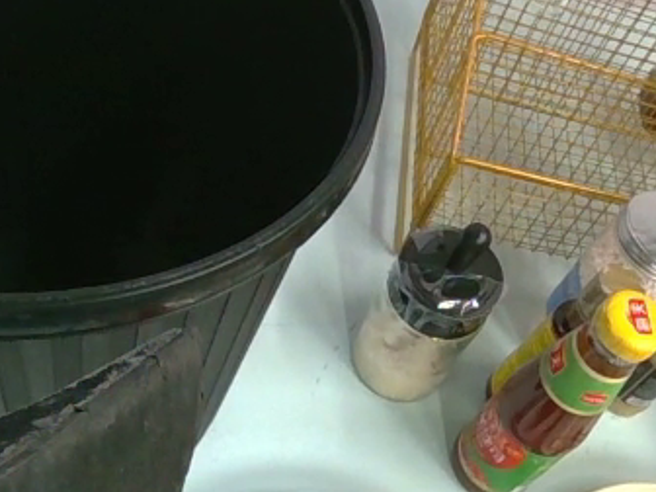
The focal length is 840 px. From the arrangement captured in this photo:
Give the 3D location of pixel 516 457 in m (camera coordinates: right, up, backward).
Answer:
(0.105, -0.118, -0.458)

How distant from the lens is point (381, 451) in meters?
0.513

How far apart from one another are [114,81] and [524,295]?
31.9cm

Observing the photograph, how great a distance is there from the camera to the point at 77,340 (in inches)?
10.29

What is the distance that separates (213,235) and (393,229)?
0.190 metres

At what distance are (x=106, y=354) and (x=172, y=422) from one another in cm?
14.5

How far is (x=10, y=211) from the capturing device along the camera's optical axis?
501 mm

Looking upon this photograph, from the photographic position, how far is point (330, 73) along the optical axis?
13.29 inches

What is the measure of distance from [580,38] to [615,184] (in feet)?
0.613

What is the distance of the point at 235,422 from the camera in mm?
506

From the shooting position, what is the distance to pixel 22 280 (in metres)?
0.507

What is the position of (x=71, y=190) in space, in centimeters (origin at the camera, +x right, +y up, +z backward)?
(-14.1, 3.1, -49.5)

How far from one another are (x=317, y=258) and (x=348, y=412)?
0.113 meters

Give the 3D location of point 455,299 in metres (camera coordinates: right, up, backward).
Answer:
(0.070, -0.029, -0.452)

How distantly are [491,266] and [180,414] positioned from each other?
0.349 m

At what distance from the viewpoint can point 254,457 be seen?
0.496 m

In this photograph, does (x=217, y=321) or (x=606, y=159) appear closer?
(x=217, y=321)

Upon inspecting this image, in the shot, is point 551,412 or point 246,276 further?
point 551,412

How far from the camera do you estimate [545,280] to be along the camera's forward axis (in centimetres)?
61.4

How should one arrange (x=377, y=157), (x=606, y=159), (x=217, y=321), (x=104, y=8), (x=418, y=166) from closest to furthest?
(x=217, y=321)
(x=104, y=8)
(x=418, y=166)
(x=377, y=157)
(x=606, y=159)

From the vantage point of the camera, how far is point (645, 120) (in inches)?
27.53

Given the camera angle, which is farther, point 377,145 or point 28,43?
point 377,145

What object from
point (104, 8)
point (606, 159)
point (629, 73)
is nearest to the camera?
point (104, 8)
